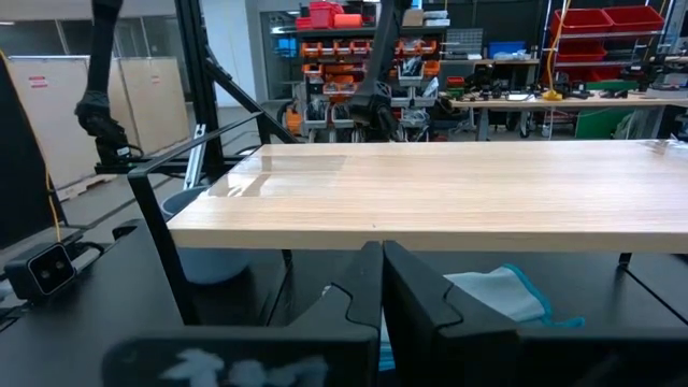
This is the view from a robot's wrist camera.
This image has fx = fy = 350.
Q1. Please determine how far apart the pale blue cloth at pixel (506, 296) and point (316, 46) are.
A1. 2.24 meters.

Q2. Need the closer of point (618, 232) and the pale blue cloth at pixel (506, 296) to the camera.
A2. Point (618, 232).

Q3. Say the depth of point (316, 46).
A3. 2.27 meters.

Q4. Between point (283, 271) and point (19, 160), which is at greater depth?
A4. Point (19, 160).

